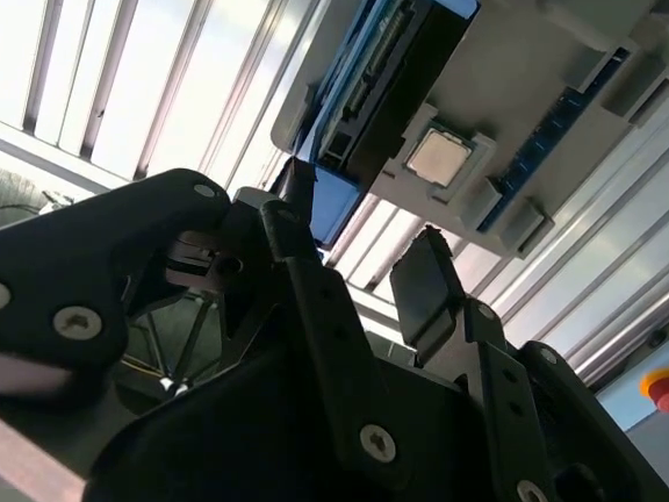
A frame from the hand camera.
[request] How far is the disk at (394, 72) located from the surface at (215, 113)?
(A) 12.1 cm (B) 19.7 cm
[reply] B
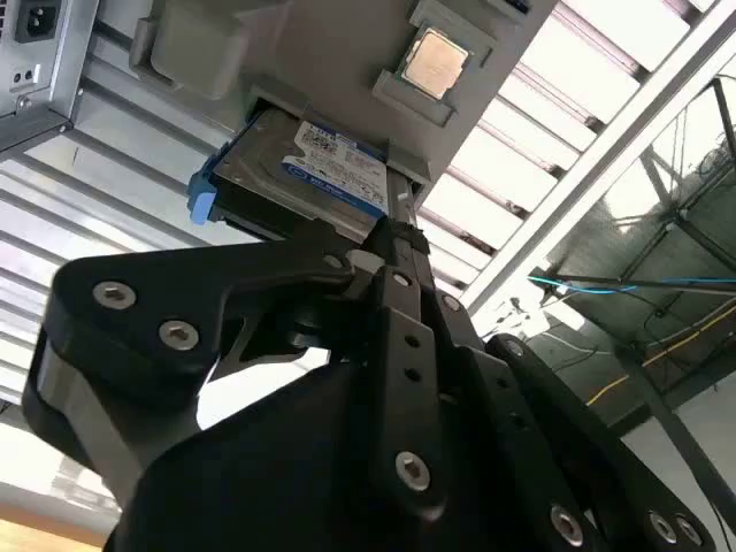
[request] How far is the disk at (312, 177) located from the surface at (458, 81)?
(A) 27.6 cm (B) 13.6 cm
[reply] B
